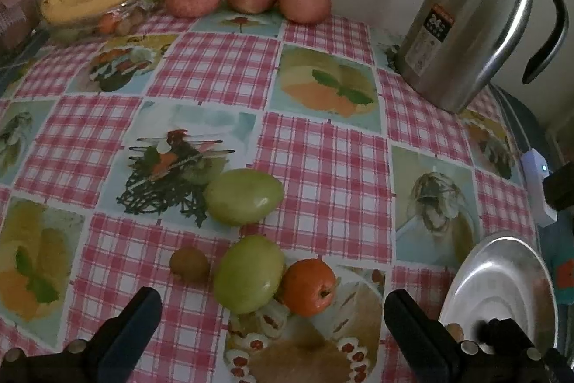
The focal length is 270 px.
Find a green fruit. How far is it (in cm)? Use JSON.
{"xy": [250, 270], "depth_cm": 15.3}
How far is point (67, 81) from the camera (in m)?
0.24
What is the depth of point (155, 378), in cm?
14.9
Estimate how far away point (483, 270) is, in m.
0.20
